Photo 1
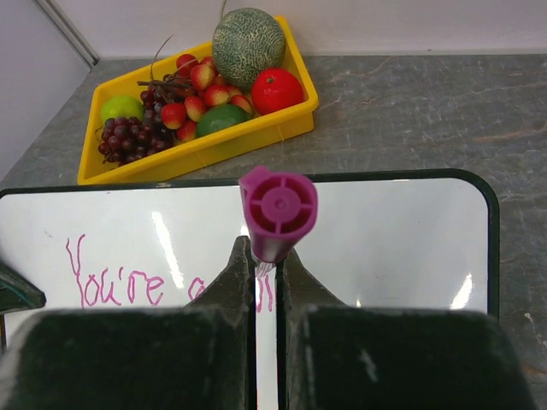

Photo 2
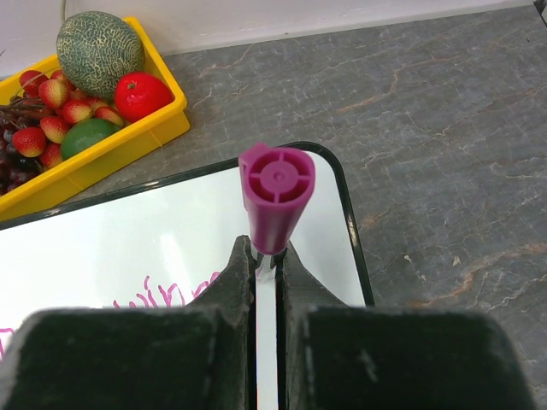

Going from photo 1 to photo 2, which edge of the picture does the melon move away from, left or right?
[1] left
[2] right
2
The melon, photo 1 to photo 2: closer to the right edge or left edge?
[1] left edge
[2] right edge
1
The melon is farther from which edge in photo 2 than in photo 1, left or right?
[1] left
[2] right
2
